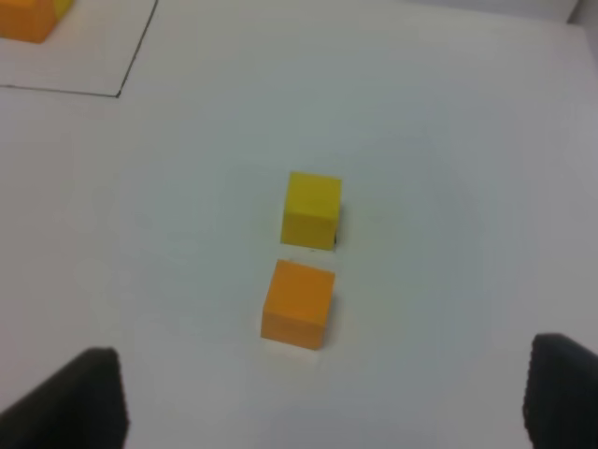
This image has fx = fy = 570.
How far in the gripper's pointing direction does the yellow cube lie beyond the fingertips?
Around 28.5 cm forward.
